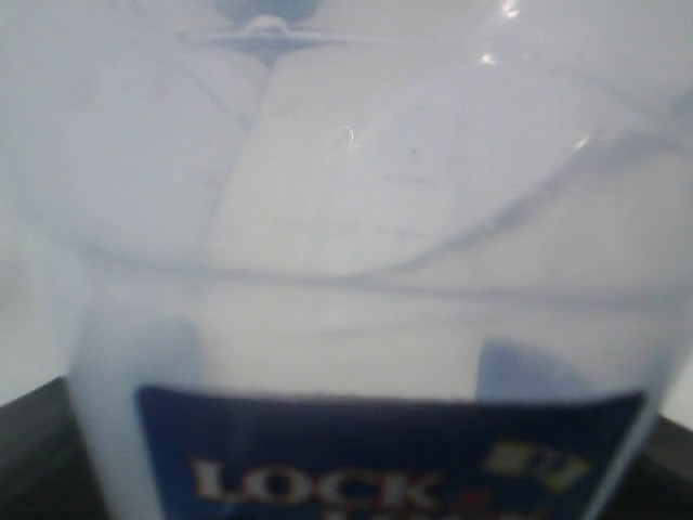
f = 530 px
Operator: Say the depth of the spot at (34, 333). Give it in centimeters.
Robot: 41.0
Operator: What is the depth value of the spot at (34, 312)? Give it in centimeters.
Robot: 41.7
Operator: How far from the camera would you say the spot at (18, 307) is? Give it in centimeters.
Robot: 41.3
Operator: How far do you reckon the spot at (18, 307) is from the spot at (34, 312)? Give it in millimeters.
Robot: 11
